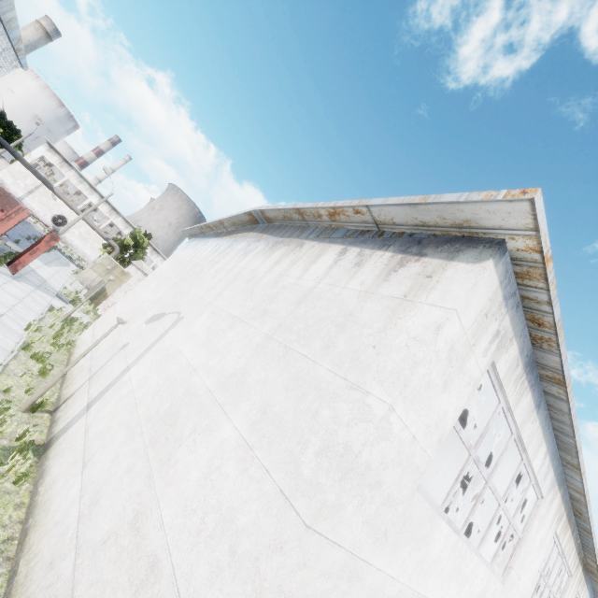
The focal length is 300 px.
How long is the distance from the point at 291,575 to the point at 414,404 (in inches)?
79.3

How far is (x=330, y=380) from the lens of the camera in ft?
12.5

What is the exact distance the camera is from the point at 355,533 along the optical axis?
3.16 metres

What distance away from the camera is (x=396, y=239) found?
5281mm

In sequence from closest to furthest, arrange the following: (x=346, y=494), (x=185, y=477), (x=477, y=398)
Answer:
(x=346, y=494)
(x=185, y=477)
(x=477, y=398)

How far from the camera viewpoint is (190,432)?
4652mm

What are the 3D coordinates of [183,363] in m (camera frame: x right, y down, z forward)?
(-2.50, 1.39, 6.47)

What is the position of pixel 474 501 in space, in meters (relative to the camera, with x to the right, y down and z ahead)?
(2.96, 3.41, 5.05)

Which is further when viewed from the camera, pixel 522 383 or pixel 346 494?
pixel 522 383

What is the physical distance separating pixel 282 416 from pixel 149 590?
86.2 inches

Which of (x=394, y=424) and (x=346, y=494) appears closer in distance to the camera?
(x=346, y=494)

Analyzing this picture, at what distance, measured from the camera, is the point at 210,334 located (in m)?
6.72

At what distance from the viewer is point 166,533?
3.53 metres

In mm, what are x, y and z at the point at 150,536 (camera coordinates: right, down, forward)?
(-1798, 2888, 3631)

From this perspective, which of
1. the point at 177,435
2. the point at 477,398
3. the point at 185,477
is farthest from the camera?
the point at 477,398

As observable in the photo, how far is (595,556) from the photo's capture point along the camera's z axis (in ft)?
34.8

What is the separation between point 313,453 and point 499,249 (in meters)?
3.40

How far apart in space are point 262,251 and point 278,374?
16.6ft

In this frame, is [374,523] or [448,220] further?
[448,220]

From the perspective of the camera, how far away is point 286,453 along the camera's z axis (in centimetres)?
340

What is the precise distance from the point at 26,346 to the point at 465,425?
15669 millimetres

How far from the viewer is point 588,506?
8.10 meters

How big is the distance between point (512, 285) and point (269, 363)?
12.3 ft
